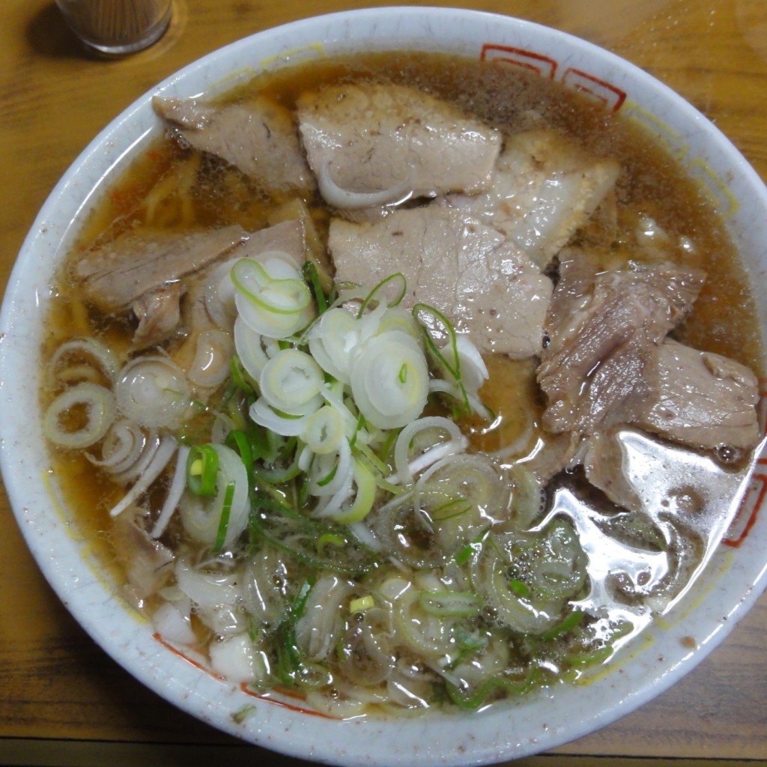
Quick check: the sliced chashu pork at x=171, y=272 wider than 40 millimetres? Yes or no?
no
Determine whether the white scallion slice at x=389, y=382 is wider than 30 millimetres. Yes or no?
no
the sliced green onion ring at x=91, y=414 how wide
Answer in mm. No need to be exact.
21 millimetres
